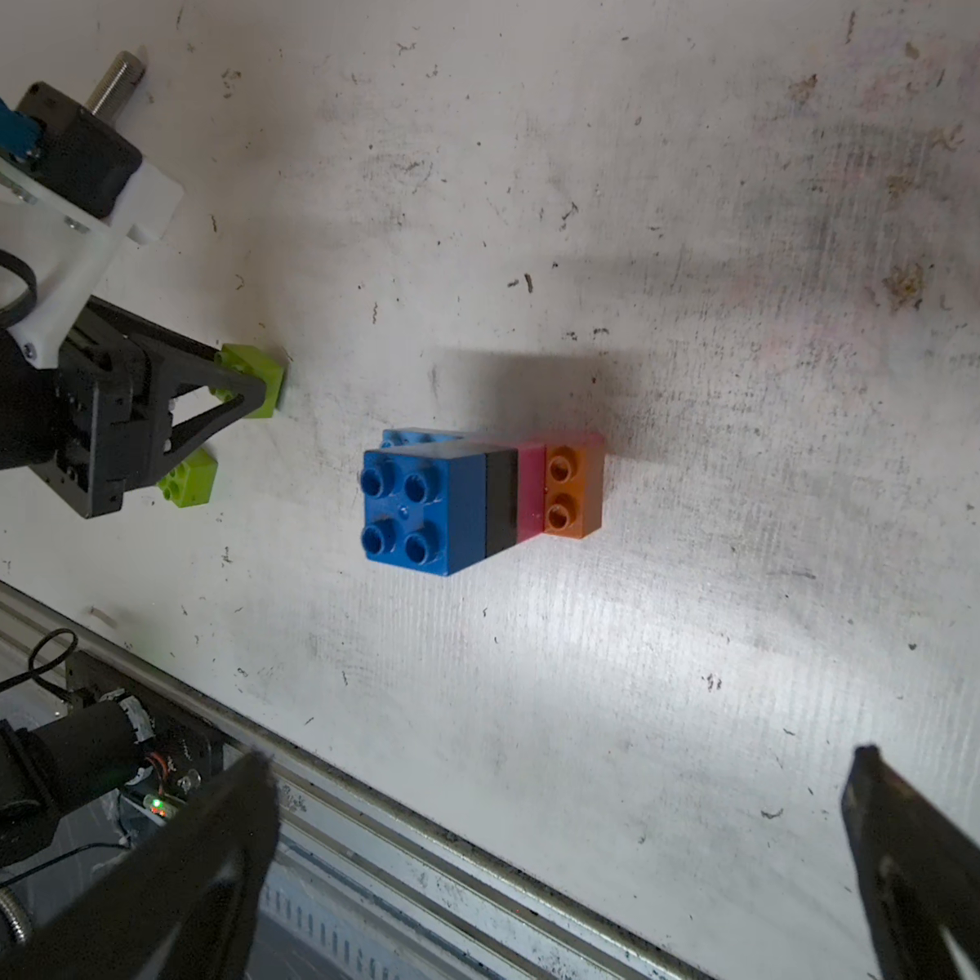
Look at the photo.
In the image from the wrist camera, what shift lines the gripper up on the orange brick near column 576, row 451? Right 5 mm, up 8 mm
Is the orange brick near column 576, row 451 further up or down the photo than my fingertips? Up
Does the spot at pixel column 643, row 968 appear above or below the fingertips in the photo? Below
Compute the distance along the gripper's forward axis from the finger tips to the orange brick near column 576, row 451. Approx. 118 mm
